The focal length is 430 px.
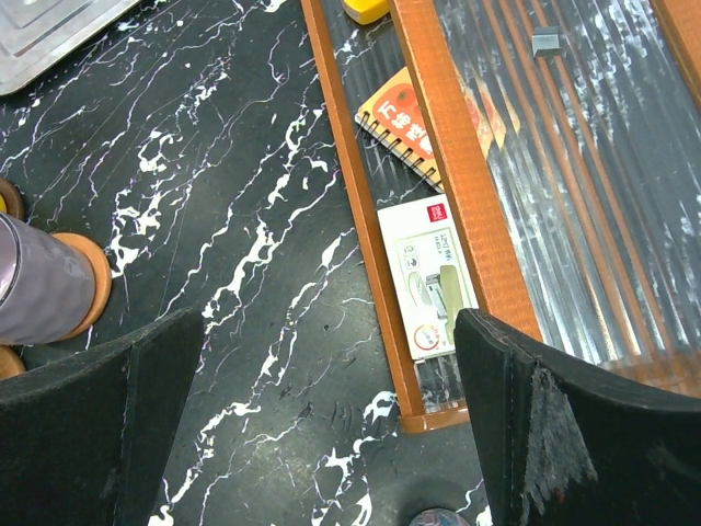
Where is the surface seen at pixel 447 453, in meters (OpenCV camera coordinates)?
(0.070, 0.136, 0.313)

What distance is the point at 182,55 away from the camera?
0.40 m

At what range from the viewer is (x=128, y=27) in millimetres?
411

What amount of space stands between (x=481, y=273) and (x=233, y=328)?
22.4 cm

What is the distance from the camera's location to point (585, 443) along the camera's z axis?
72mm

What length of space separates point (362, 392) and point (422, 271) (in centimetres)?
10.4

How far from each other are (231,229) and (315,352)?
4.89 inches

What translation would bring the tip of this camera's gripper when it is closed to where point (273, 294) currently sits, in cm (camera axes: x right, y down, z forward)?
(-5.5, 0.5, 19.7)

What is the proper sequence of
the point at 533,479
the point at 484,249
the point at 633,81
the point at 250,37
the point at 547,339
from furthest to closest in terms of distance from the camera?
the point at 250,37 → the point at 633,81 → the point at 547,339 → the point at 484,249 → the point at 533,479

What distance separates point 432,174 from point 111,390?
0.29m

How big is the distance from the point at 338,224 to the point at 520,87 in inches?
7.73

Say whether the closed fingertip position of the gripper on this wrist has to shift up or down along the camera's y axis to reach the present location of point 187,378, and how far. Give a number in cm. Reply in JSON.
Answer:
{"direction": "down", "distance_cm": 1.8}

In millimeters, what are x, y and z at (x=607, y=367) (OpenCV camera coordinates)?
(189, 74, 316)

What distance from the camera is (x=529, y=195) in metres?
0.35

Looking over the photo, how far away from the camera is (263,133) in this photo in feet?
1.24

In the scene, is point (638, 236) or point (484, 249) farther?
point (638, 236)

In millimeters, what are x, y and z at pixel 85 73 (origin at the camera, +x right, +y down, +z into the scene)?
(-251, -183, 403)

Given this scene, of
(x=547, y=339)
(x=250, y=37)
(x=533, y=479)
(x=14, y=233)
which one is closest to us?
(x=533, y=479)

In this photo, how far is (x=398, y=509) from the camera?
307 mm

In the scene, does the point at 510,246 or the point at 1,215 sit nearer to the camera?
the point at 510,246

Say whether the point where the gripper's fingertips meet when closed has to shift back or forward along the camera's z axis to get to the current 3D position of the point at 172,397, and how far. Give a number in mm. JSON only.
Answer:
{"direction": "back", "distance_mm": 28}

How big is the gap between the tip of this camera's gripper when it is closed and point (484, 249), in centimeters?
7.7

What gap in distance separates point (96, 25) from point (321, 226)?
0.29 m

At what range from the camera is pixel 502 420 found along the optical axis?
0.353 ft

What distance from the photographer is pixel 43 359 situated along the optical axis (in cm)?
34.6

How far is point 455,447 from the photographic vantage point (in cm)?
31.4

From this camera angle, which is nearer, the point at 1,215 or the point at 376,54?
the point at 1,215
